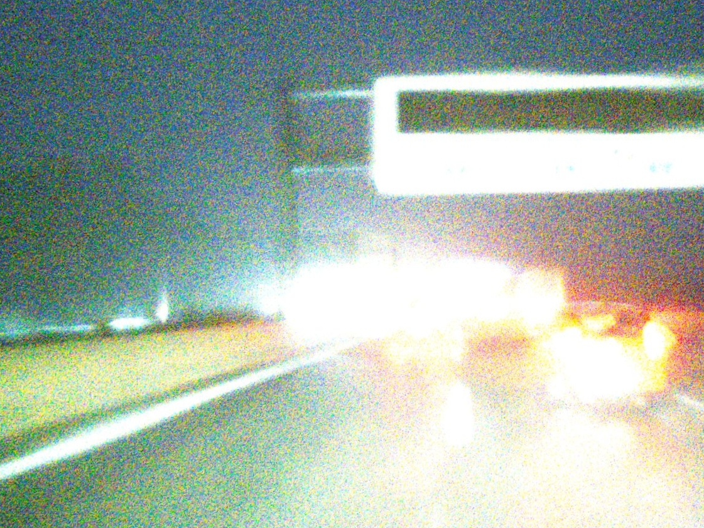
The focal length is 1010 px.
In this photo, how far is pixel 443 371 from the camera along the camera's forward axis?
36.4m

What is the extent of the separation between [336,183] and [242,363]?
49.2ft

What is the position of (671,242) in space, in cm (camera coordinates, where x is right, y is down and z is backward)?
(1149, -75, -3570)

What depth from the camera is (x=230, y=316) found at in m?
24.9

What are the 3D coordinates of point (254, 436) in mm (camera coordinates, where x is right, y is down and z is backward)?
(-1077, 1824, -11347)

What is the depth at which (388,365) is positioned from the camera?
36526mm

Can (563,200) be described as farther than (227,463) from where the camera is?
Yes

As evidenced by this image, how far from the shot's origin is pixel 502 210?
36314 mm

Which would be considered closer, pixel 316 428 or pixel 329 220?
pixel 316 428

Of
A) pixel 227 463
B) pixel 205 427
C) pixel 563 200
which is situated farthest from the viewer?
pixel 563 200

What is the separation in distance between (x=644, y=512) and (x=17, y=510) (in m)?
4.49

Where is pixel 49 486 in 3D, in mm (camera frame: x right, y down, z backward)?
(-2390, 1695, -8332)

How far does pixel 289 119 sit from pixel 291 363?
15.4 m

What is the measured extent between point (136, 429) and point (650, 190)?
27239mm

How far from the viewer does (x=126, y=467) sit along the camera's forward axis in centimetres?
923

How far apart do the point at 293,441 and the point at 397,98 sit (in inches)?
1048

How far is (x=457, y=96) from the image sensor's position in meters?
36.5

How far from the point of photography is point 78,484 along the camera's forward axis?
831 centimetres

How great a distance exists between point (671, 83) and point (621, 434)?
2642 centimetres

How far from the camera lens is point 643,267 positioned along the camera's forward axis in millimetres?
35864

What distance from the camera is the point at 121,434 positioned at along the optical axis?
459 inches

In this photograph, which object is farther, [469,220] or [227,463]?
[469,220]

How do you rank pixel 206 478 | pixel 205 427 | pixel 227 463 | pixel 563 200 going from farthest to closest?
pixel 563 200 > pixel 205 427 > pixel 227 463 > pixel 206 478
